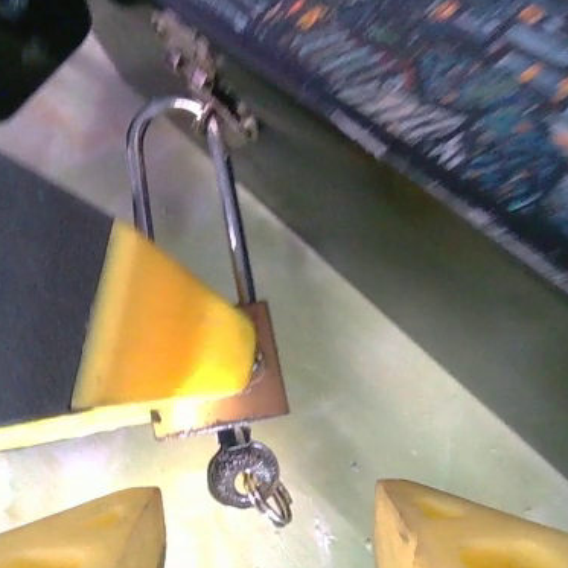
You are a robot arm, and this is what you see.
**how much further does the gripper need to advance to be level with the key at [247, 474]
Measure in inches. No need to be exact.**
1

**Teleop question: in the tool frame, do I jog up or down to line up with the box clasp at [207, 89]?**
up

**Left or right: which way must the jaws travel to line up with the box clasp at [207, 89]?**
left

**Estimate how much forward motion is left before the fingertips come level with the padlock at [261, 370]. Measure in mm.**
37

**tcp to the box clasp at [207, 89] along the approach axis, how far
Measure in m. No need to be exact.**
0.06

